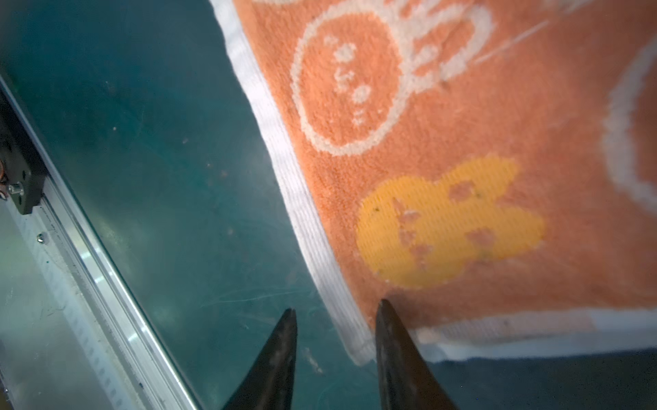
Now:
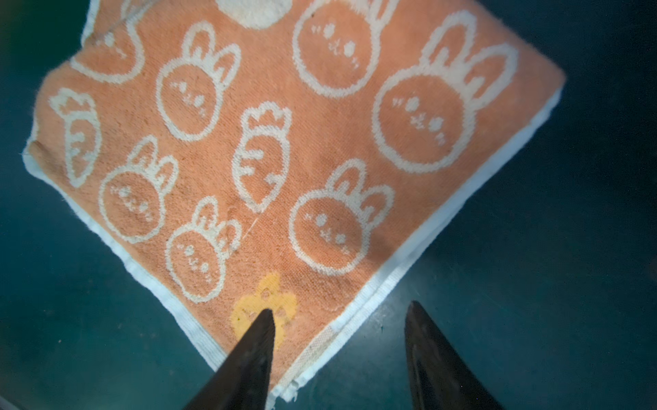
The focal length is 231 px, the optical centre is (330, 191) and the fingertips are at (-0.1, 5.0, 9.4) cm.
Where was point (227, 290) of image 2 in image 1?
[384, 152]
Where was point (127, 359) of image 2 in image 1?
[180, 187]
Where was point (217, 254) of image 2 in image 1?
[401, 75]
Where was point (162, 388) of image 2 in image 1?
[210, 243]
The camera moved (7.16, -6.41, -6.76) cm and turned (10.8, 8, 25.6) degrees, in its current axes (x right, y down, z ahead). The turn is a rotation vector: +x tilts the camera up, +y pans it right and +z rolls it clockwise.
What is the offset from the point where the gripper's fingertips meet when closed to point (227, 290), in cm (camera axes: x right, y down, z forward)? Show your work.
In image 1: (384, 152)
Lens distortion: small
Corrected for the turn = (384, 152) rotated by (-10.8, -8, -25.6) degrees = (339, 183)
Shift in x = 339 - 227 = 112 px
Pixels from centre = 339 - 330 = 9 px
Depth = (focal length * move right - pixels from centre * move ahead) / shift = (231 * 7.16 - 9 * (-6.76)) / 112 = (1653.96 - (-60.84)) / 112 = 1714.8 / 112 = 15.3 cm
Right of the camera: about -6.8 cm
Down from the camera: about 6.2 cm
Offset = (right, down, depth) - fingertips = (-6.8, 6.2, 15.3) - (-0.1, 5.0, 9.4) = (-6.7, 1.2, 5.9) cm
Between the fingers? no
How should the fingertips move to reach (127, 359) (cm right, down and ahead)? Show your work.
In image 1: (180, 187)
Lens distortion: small, but non-square pixels can throw off triangulation
Depth by eye: about 18.9 cm
Right of the camera: about -16.7 cm
Down from the camera: about 13.0 cm
Offset = (right, down, depth) - fingertips = (-16.7, 13.0, 18.9) - (-0.1, 5.0, 9.4) = (-16.6, 8.0, 9.5) cm
Between the fingers? no
